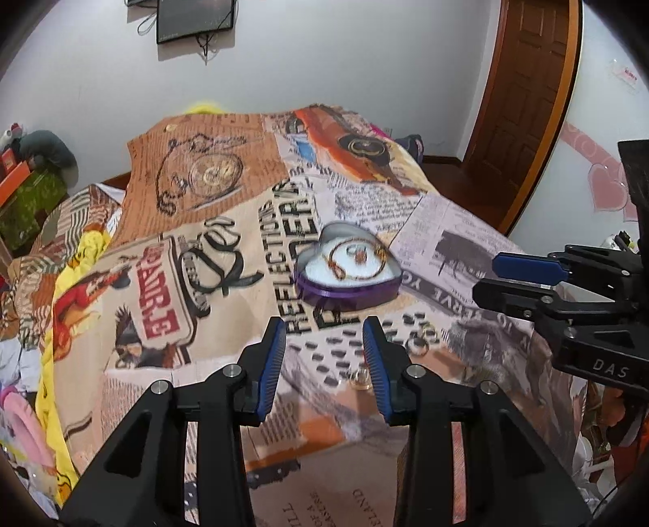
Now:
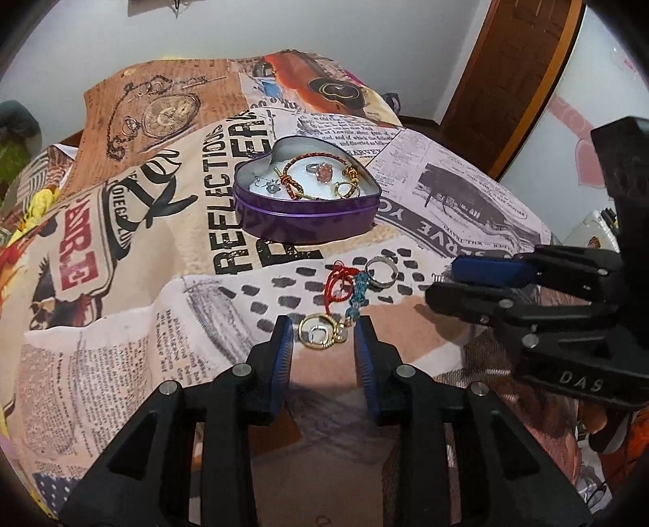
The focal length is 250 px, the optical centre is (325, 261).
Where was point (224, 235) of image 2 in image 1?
[289, 307]
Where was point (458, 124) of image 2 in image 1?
[478, 162]
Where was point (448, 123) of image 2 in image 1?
[469, 161]
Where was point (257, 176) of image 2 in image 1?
[310, 260]
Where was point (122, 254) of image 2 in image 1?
[200, 313]
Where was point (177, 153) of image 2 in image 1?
[232, 223]
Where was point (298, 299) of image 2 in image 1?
[344, 352]
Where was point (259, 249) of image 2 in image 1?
[315, 317]
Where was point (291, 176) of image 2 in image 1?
[335, 261]
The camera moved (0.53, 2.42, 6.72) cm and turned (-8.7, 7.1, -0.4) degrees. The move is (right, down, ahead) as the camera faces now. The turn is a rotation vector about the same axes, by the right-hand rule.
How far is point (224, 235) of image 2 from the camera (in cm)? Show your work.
In image 1: (289, 307)
Lens distortion: small
Corrected for the turn = (289, 307) rotated by (8.7, -7.1, 0.4) degrees = (257, 269)
Disparity in y = 269 - 235 = 34 px
Pixels from centre = 269 - 261 = 8 px
Depth = (focal length * move down - pixels from centre * move ahead) / disparity = (250 * 2.42 - 8 * 6.72) / 34 = (605 - 53.76) / 34 = 551.24 / 34 = 16.2 cm
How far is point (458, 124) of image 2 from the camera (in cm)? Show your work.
In image 1: (478, 162)
Lens distortion: too large to triangulate
Depth ≈ 161.4 cm
